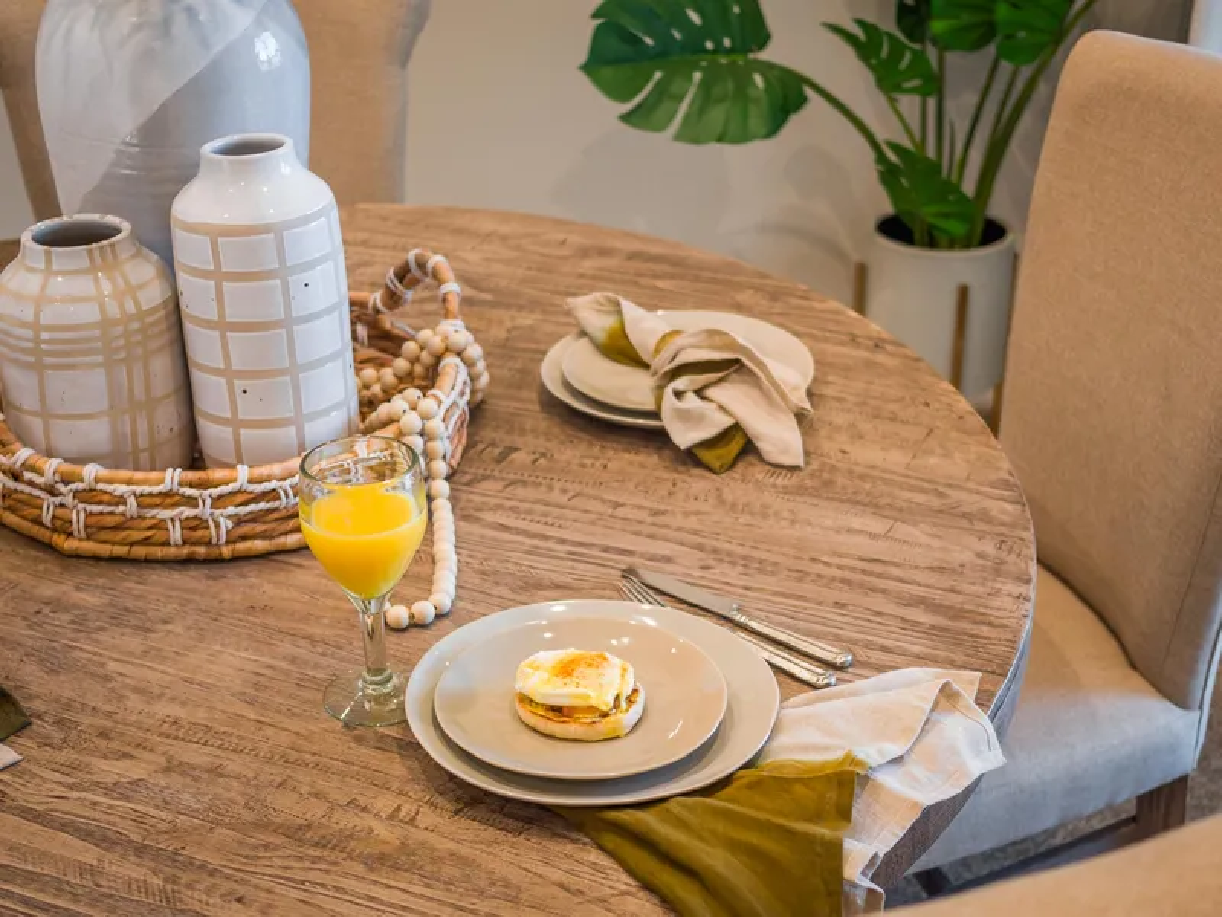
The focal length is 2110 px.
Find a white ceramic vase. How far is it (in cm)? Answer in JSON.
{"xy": [263, 303], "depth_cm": 167.4}
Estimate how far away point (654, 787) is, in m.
1.411
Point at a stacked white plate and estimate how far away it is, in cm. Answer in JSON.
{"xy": [627, 769], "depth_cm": 140.5}
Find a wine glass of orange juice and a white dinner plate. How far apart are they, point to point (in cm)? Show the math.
Wine glass of orange juice: at (364, 555), depth: about 146.1 cm
White dinner plate: at (627, 789), depth: about 141.0 cm
Gap in the image plane: about 23.8 cm
Depth gap = 146.1 - 141.0 = 5.1 cm
Total distance = sqrt(gap in the image plane^2 + depth gap^2) = sqrt(23.8^2 + 5.1^2) = 24.3 cm
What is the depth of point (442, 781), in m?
1.441
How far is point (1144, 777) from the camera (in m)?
1.967
